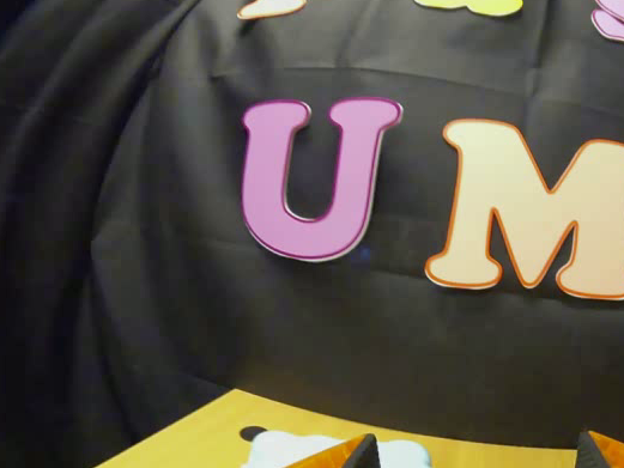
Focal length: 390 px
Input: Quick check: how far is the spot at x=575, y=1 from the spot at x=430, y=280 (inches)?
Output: Around 26 inches.
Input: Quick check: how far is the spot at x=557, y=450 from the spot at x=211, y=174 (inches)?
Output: Around 34 inches.
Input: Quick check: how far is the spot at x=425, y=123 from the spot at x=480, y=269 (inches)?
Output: Around 11 inches.
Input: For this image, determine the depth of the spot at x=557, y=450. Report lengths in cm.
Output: Around 45 centimeters.
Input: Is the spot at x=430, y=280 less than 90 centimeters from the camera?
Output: Yes.
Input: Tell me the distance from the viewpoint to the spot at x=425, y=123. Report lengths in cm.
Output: Around 58 centimeters.
